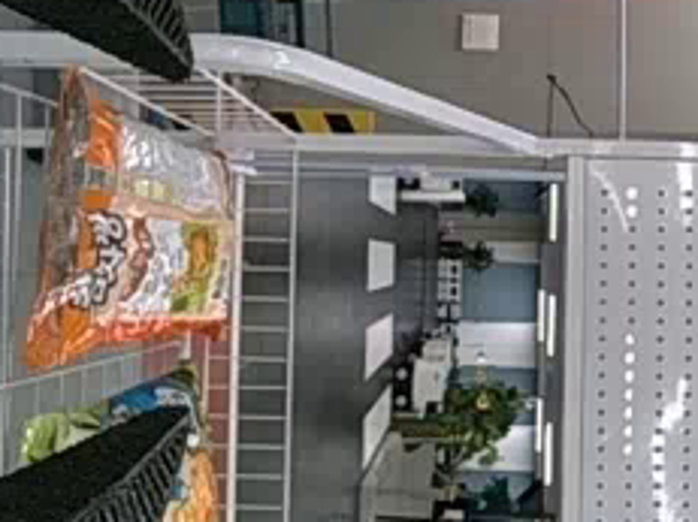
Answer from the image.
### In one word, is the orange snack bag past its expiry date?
Unknown

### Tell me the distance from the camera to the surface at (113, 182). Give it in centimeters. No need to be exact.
From where the picture was taken, the surface at (113, 182) is about 42 cm away.

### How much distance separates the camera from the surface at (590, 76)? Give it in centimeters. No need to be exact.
From the lens, the surface at (590, 76) is about 208 cm away.

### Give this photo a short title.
Snack bags on a wire rack

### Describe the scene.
The view is turned sideways, showing snack bags in a white wire rack with two black gripper fingers reaching in from the left. Beyond the rack is a room with a dark floor, white rectangles and green plants. A pale perforated panel runs along the right side.

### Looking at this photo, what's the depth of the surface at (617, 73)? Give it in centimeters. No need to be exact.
The distance between the lens and the surface at (617, 73) is 200 cm.

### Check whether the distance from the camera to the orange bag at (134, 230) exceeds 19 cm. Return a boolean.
true

